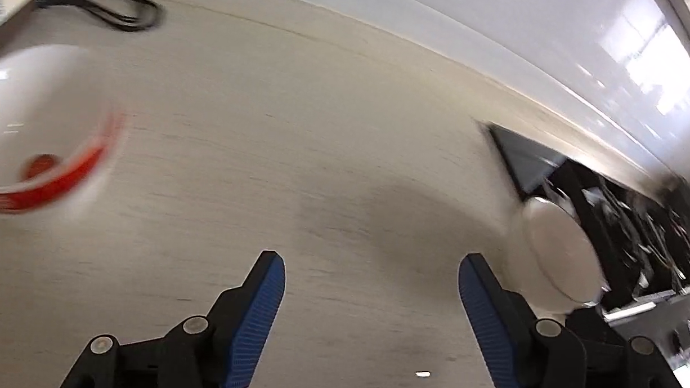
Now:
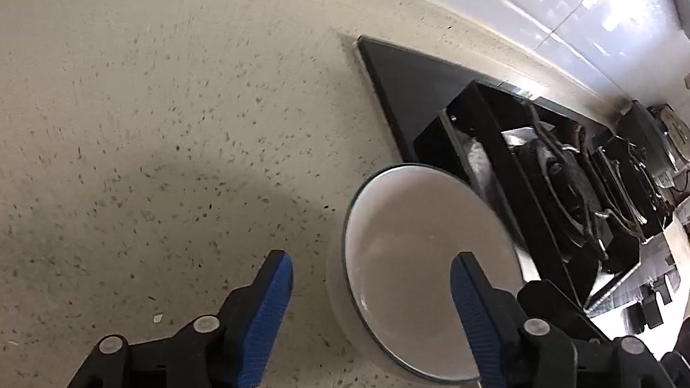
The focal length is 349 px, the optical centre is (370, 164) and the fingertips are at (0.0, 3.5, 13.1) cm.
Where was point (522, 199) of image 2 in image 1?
[595, 237]
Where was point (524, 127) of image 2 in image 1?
[595, 187]
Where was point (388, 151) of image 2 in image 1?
[516, 200]
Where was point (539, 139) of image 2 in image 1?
[604, 197]
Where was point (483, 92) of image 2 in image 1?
[570, 164]
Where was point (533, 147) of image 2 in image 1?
[601, 203]
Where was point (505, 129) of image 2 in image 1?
[584, 188]
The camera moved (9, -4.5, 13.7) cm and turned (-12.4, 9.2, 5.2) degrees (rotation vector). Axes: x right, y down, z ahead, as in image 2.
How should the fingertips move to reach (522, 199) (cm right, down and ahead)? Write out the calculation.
Match in image 1: (595, 237)
Lens distortion: too large to triangulate
Depth by eye: about 23.0 cm
Right of the camera: about 10.7 cm
Down from the camera: about 2.5 cm
From the fingertips = (right, down, depth) - fingertips = (10.7, 2.5, 23.0) - (0.0, 3.5, 13.1) = (10.7, -1.0, 9.9) cm
Is that point where the fingertips would close? no
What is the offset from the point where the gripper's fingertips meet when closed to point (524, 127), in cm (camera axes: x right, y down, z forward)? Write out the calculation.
Match in image 1: (595, 187)
Lens distortion: too large to triangulate
Depth by eye: about 28.8 cm
Right of the camera: about 13.7 cm
Down from the camera: about -3.3 cm
From the fingertips = (right, down, depth) - fingertips = (13.7, -3.3, 28.8) - (0.0, 3.5, 13.1) = (13.7, -6.8, 15.7) cm
Is that point where the fingertips would close? no
